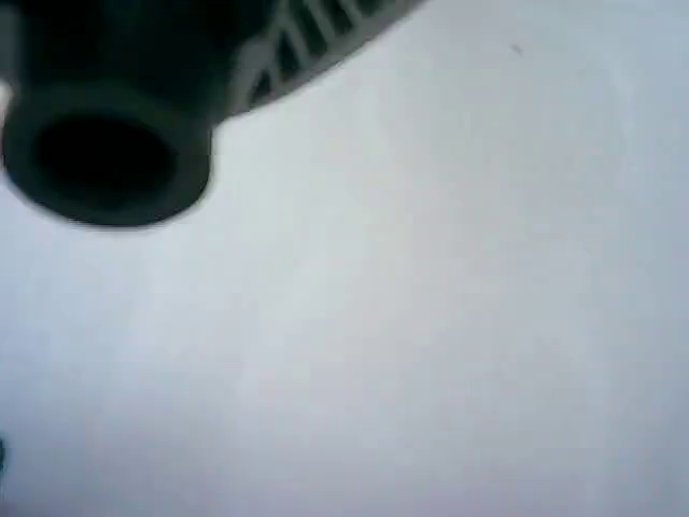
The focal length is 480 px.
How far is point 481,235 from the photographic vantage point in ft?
0.55

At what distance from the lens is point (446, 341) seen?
189 millimetres

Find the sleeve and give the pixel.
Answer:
(108,161)

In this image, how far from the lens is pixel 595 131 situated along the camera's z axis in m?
0.15

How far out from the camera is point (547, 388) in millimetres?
200

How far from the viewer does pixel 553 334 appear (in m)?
0.19

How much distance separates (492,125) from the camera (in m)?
0.15

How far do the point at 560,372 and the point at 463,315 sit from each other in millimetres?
49

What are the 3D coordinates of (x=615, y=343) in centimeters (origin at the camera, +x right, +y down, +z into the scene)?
(10.0, 3.2, 18.8)

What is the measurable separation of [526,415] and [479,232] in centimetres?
9.1

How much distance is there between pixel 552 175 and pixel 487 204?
2.2 centimetres

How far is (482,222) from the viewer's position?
165 mm

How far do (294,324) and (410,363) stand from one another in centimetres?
4.9

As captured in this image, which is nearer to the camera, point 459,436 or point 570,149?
point 570,149

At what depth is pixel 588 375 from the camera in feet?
0.64

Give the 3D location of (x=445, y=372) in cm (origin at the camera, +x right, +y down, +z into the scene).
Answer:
(3.6, 4.6, 19.7)
